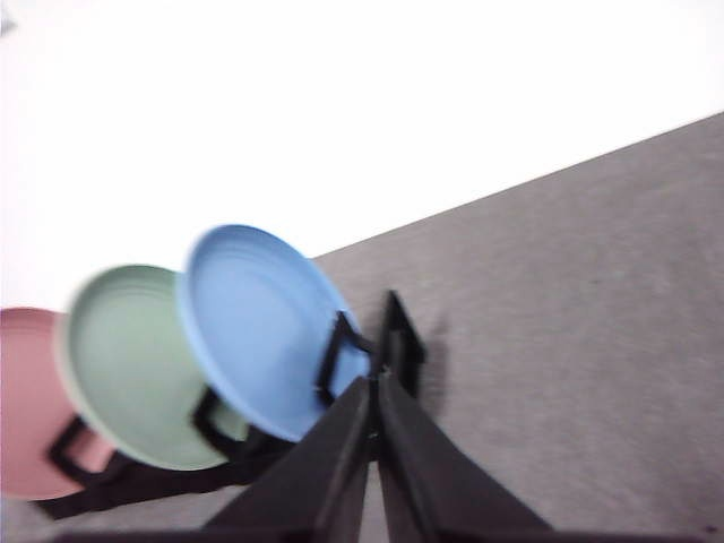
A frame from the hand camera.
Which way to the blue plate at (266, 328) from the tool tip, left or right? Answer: left
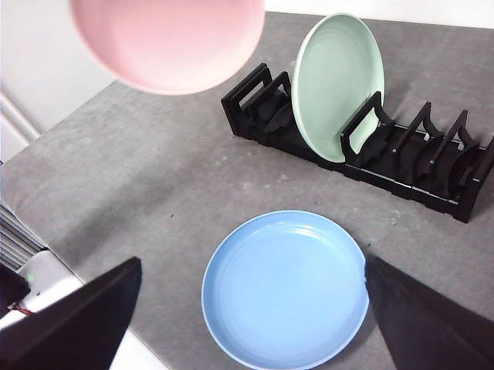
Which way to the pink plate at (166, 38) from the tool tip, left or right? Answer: left
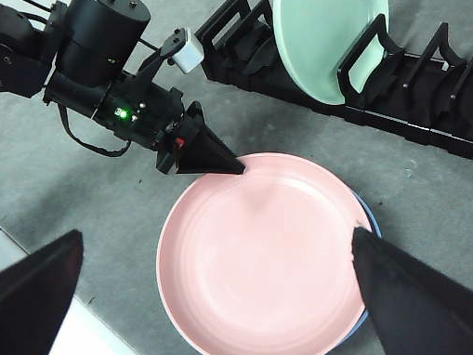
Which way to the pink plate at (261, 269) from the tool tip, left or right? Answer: right
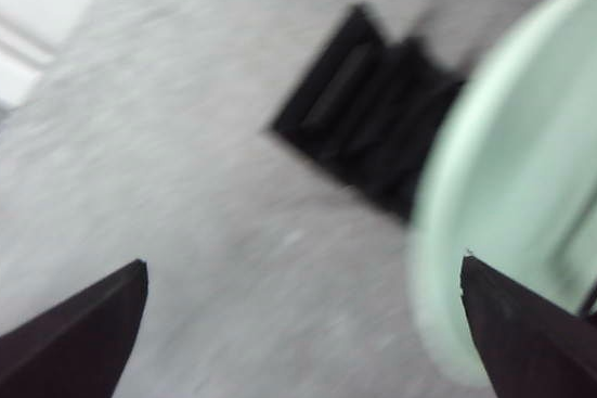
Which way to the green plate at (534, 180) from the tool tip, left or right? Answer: right
